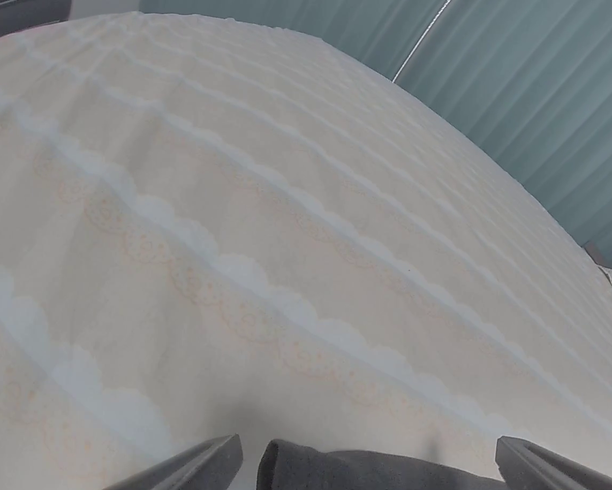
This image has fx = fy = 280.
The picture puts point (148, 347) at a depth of 0.095m.
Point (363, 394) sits 0.110m from the camera.
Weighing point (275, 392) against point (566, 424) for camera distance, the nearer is point (275, 392).
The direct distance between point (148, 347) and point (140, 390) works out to 0.016m.
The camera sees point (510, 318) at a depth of 0.203m.
